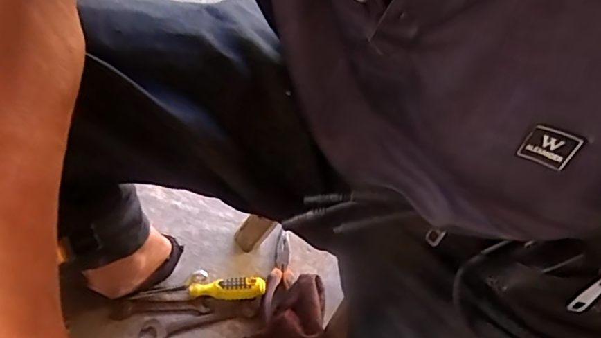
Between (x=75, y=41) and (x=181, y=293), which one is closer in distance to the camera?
(x=75, y=41)

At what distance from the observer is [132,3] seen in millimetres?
345

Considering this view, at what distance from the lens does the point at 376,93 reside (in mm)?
285

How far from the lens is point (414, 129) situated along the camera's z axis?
27.9 cm

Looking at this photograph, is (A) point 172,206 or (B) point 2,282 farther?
(A) point 172,206

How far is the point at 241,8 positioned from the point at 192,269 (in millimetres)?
451

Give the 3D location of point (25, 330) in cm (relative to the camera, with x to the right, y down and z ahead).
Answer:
(-10.0, 5.9, 17.5)

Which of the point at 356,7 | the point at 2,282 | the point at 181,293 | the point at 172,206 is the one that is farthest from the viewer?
the point at 172,206

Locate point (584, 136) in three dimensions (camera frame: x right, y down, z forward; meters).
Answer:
(0.124, -0.014, 0.210)

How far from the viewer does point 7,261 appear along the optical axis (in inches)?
7.06

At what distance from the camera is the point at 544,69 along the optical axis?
0.199 meters

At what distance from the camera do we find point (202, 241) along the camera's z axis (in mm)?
763

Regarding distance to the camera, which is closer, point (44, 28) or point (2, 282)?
point (2, 282)

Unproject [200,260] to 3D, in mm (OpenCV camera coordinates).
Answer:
(-153, 141, 735)

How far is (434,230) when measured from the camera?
13.70 inches

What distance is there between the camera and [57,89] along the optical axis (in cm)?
24.5

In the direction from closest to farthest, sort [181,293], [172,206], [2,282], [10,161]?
[2,282], [10,161], [181,293], [172,206]

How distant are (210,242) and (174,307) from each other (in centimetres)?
11.6

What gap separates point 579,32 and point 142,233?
20.09 inches

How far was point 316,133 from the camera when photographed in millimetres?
324

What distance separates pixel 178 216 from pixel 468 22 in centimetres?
64.3

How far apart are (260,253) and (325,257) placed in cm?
10.4

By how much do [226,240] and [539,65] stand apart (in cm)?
62.6
